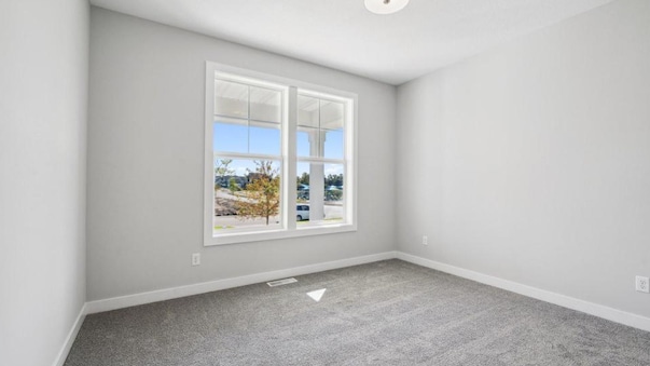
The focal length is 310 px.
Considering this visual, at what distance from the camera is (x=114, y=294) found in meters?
2.82

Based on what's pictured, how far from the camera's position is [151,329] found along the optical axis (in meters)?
2.44

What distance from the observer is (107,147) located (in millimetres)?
2807

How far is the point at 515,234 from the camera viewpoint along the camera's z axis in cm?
335

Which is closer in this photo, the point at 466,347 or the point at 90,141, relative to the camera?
the point at 466,347

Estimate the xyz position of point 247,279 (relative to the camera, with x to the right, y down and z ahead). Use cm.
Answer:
(-87, 108, 352)

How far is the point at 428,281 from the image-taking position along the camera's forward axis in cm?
368

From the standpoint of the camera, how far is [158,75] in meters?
3.06

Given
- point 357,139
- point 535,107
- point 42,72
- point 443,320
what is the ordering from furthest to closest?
point 357,139 → point 535,107 → point 443,320 → point 42,72

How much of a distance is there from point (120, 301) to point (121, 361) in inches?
38.8

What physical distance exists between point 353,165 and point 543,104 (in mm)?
2288

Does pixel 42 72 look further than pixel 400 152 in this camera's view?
No

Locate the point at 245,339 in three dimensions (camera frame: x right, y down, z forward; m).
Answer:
(-0.59, 1.16, 2.31)

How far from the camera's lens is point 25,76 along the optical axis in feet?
4.60

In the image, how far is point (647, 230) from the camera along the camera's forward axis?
97.3 inches

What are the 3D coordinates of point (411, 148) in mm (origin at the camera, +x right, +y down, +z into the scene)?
(1278, -509, 4639)

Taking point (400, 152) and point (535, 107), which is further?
point (400, 152)

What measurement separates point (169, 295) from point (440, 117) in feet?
12.6

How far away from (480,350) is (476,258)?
1747 mm

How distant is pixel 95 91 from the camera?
2.77 m

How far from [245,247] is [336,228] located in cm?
129

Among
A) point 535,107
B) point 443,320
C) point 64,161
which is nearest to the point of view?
point 64,161

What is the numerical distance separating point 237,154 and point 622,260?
3.74m
